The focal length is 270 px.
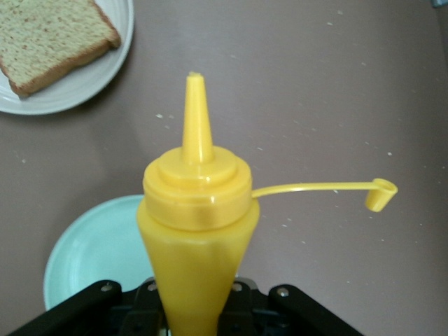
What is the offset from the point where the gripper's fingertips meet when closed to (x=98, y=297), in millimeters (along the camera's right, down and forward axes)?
(-37, -11, -62)

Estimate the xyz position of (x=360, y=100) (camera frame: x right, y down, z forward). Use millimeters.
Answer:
(168, -86, 337)

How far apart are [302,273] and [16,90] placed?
0.376 m

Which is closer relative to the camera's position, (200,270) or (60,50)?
(200,270)

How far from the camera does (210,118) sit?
31.2cm

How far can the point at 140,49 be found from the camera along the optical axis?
29.5 cm

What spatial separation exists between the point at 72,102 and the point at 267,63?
21.5 centimetres

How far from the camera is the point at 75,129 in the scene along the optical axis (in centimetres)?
29.1

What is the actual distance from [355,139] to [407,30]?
0.500ft

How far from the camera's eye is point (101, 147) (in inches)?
11.62

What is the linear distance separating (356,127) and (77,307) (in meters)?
0.342

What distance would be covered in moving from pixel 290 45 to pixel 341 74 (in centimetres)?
7.4

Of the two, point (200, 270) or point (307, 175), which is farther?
point (307, 175)

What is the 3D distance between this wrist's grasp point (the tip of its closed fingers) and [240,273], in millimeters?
181

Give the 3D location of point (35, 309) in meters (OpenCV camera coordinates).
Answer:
(-0.210, 0.155, 0.297)

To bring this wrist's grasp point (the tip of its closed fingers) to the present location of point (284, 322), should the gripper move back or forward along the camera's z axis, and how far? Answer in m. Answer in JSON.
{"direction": "back", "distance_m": 0.066}

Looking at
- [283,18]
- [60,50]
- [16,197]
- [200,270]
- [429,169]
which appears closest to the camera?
[200,270]

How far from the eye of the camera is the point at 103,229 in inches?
11.51

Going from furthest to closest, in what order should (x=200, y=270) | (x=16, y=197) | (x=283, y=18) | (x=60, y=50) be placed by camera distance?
(x=283, y=18), (x=16, y=197), (x=60, y=50), (x=200, y=270)

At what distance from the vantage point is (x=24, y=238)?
29.0 cm

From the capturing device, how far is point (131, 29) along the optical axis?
26.8 cm

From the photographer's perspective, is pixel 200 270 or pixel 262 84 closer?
pixel 200 270

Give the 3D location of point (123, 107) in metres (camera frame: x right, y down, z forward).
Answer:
(-0.112, -0.067, 0.297)

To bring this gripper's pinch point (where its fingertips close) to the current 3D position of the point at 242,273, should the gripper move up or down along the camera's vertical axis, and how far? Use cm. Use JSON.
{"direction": "down", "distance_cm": 6.8}

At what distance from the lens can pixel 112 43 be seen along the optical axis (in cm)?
26.9

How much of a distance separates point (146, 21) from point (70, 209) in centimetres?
22.2

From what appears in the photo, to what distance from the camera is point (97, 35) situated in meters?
0.265
